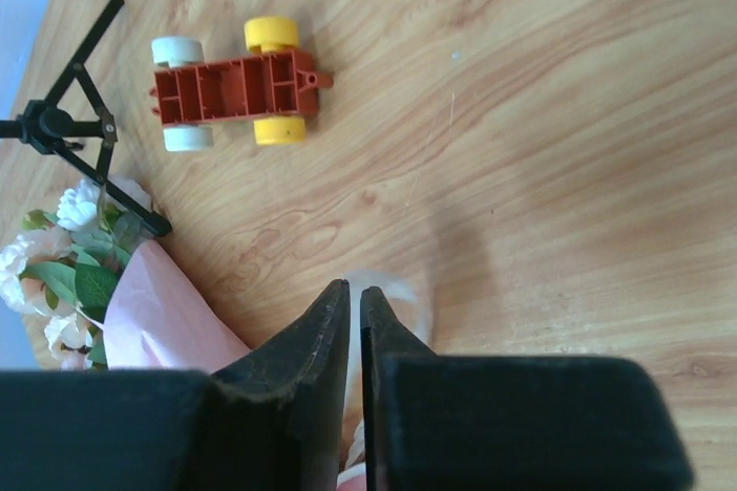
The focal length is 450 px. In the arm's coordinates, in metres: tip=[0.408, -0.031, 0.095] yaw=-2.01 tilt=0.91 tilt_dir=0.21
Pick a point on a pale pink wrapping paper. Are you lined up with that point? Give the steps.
Pale pink wrapping paper: pixel (165, 333)
Spot straight below the gripper: (466, 247)
Offset right in the image ≈ -0.178 m
Offset up in the image ≈ -0.068 m
Image right, in the arm's axes = (cos(yaw), sin(yaw)) = (cos(-2.01), sin(-2.01)) = (-0.425, -0.905)
Image up, in the arm's axes = (-sin(yaw), cos(yaw)) = (0.905, -0.425)
Move = offset right * image right + offset up * image up = -0.178 * (-0.425, -0.905) + (-0.068) * (0.905, -0.425) = (0.014, 0.190) m
Target = tip + move = (0.408, -0.031) + (0.014, 0.190) = (0.422, 0.159) m
Length of the move = sqrt(0.014^2 + 0.190^2) = 0.191 m
Lined up (within 0.02 m)? 0.191 >= 0.02, so no
